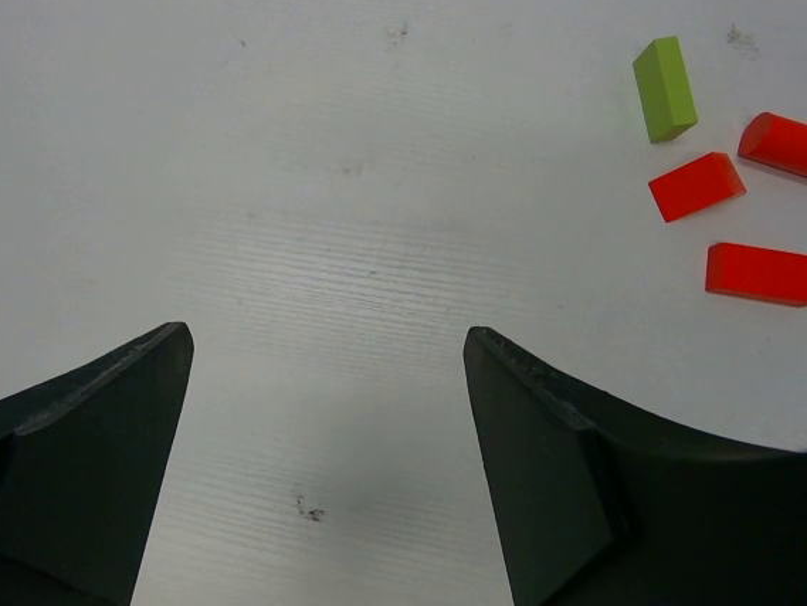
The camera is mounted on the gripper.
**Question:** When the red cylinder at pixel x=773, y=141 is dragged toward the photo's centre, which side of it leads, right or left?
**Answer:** left

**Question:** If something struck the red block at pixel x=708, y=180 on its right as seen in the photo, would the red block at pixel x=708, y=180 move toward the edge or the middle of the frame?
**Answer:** the middle

